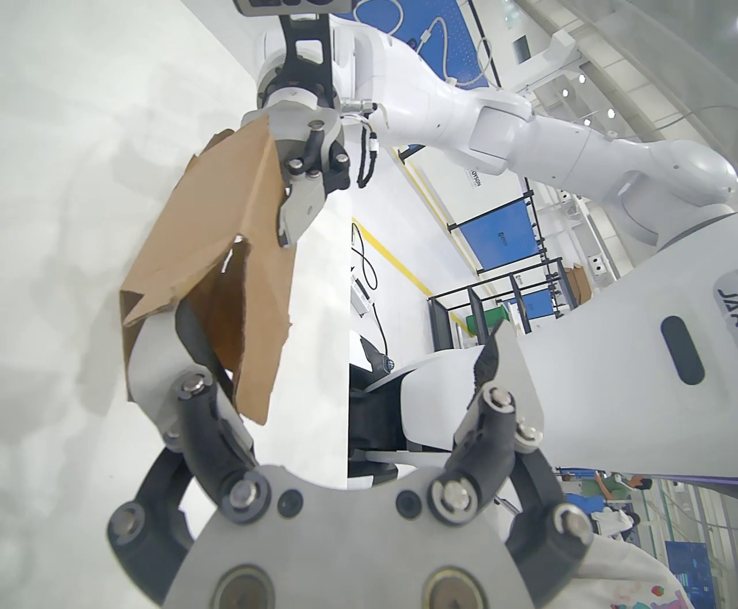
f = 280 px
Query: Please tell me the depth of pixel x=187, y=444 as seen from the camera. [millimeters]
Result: Close to 68 millimeters.
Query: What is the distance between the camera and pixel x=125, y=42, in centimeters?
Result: That's 27.6 centimeters.
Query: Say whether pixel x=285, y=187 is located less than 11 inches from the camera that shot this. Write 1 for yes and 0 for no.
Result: 1
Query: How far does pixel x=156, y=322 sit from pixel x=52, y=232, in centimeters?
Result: Roughly 20.8 centimeters.
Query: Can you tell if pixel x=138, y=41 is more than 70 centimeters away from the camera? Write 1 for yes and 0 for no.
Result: 0
